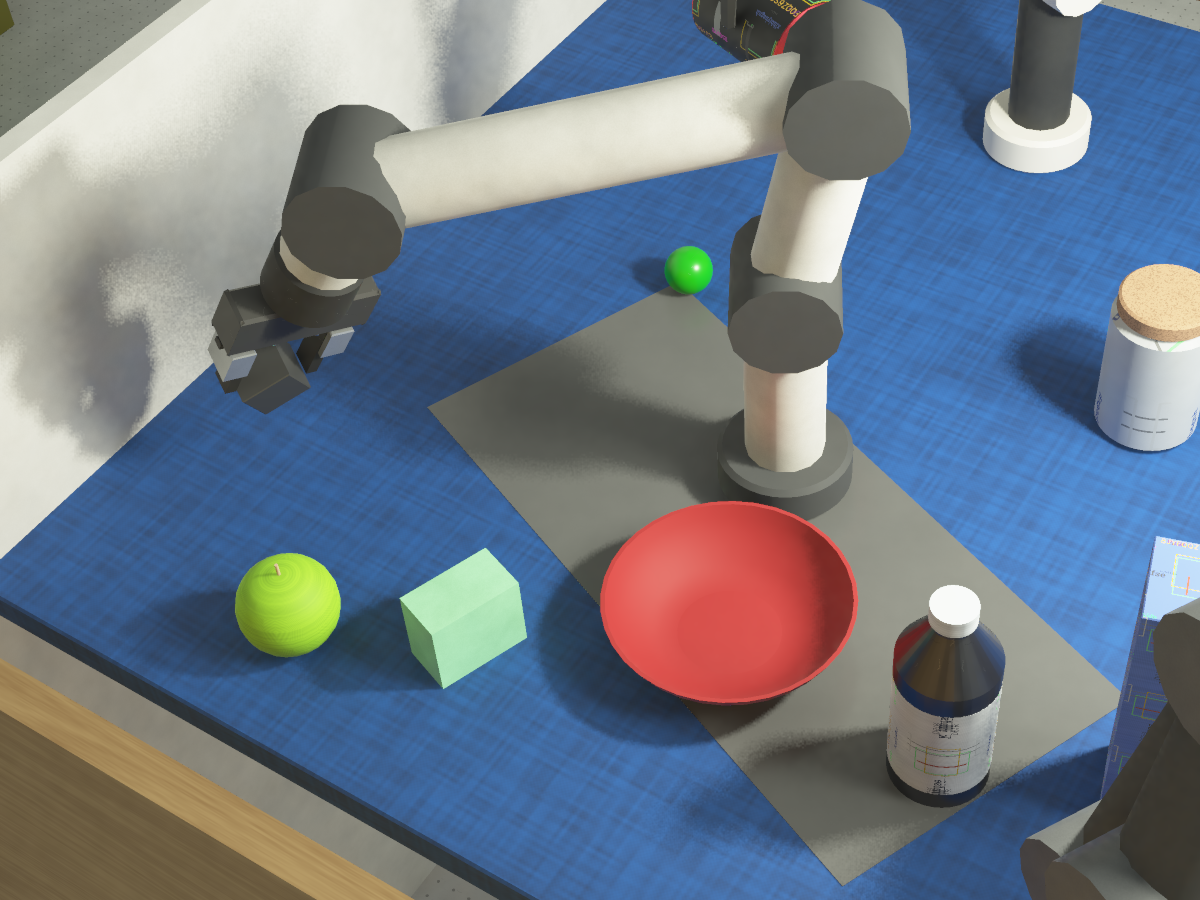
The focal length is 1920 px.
Of the two, the spot at x=571, y=130 and the jar seen at x=1152, y=360, the one nearest the camera is the spot at x=571, y=130.
From where the picture was taken, the bowl seen at x=729, y=602 is about 1.36 m away.
Relative to the camera, the block seen at x=464, y=617 sits at a depth of 1.30 m.
The segment joining the block seen at x=464, y=617 and the spot at x=571, y=130 has a length of 0.34 m.
The spot at x=1134, y=339 has a depth from the camera of 1.37 m.
The distance between the lens and the spot at x=449, y=210 is 1.21 m.
The range from the camera to the spot at x=701, y=540 is 1.38 m.
In this image, the depth of the spot at x=411, y=306 is roughly 1.61 m.
